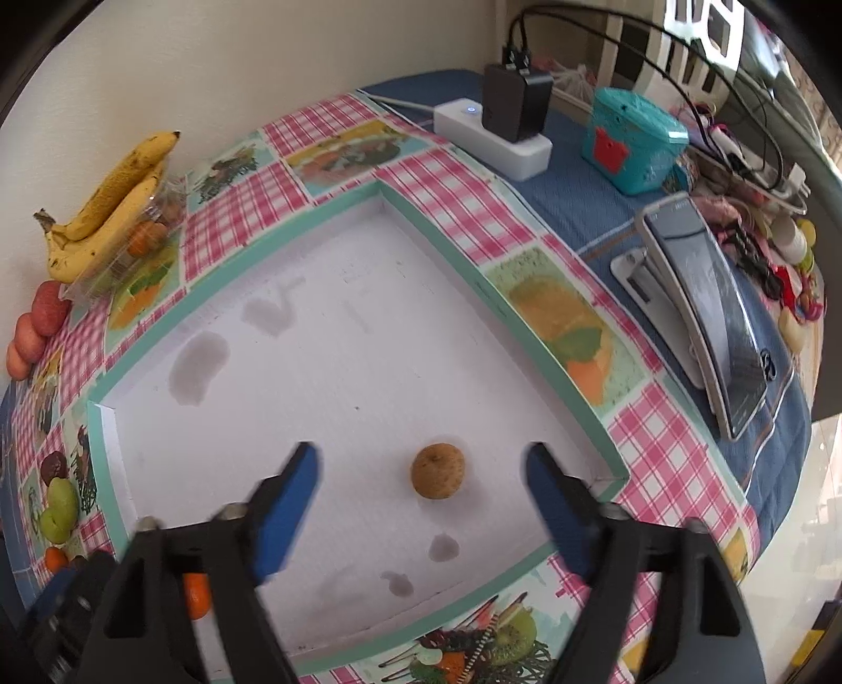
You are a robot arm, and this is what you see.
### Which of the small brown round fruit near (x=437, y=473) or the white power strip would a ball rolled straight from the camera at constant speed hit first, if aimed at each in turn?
the small brown round fruit

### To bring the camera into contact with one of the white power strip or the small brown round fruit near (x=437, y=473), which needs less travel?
the small brown round fruit

